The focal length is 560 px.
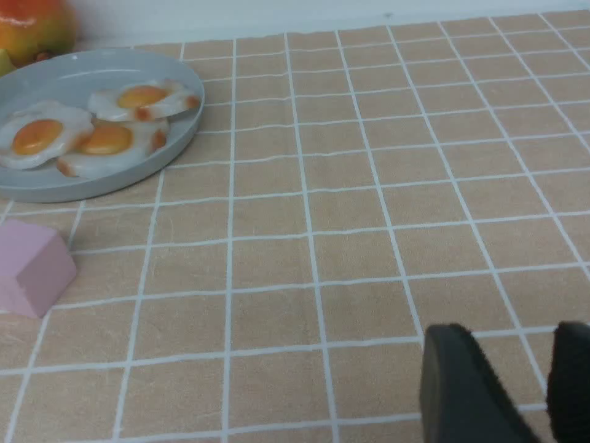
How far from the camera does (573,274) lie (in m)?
0.30

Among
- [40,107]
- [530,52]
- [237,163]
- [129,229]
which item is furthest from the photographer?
[530,52]

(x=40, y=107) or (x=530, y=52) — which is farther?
(x=530, y=52)

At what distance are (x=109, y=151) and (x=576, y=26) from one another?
42.1 cm

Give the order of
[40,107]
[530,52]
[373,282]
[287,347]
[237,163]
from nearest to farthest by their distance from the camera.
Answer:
[287,347] < [373,282] < [237,163] < [40,107] < [530,52]

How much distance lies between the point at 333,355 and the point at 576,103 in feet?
0.94

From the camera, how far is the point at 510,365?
0.853ft

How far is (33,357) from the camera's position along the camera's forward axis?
275 millimetres

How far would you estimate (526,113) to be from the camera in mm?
412

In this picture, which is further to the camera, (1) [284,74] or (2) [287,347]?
(1) [284,74]

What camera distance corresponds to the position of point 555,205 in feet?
1.11

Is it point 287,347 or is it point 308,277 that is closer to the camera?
point 287,347

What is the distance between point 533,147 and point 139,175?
26.3 cm

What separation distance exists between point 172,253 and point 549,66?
34.1cm

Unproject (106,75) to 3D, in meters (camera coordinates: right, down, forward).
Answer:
(-0.159, -0.123, 0.471)

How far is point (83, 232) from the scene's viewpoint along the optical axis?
340mm

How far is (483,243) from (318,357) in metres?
0.12

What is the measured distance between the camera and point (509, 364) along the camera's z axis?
0.855 feet

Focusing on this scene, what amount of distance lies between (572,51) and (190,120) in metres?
0.32

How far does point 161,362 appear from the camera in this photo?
26.9 cm

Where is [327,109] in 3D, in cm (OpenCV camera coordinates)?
(2.5, -8.6, 42.9)

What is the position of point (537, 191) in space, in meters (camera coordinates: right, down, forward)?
(0.149, -0.018, 0.348)

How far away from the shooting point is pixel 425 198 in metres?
0.35
